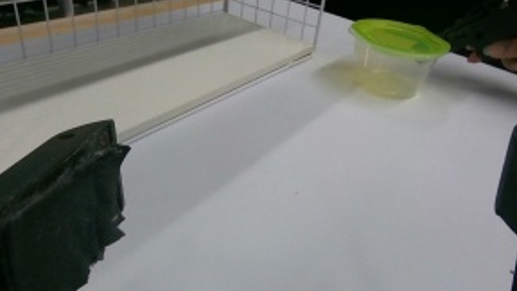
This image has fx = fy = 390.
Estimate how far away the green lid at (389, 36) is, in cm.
42.9
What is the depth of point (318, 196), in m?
0.282
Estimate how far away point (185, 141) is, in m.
0.316
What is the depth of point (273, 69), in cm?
44.3
